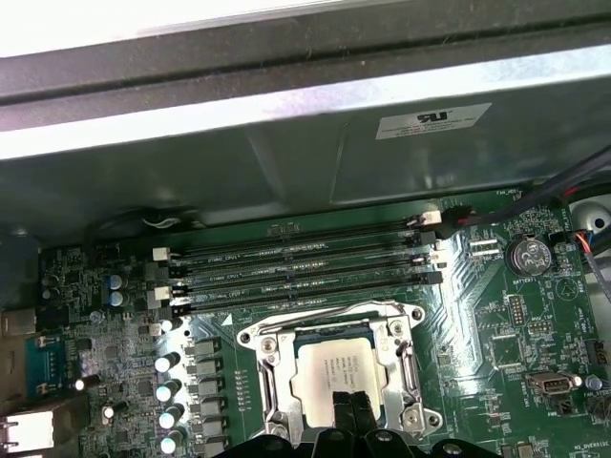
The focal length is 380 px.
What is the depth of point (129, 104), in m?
0.07
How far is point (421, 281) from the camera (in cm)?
20.1
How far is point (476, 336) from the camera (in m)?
0.20
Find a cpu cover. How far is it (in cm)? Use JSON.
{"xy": [337, 370], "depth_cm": 19.6}
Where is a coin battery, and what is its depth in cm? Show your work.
Location: (527, 254)
Opposite edges: (507, 257), (551, 257)
Size in pixels = 551 − 507 = 44 px
Actual size ≈ 2.3 cm
Depth = focal length × actual size / size in pixels = 380 × 2.3 / 44 = 19.9 cm
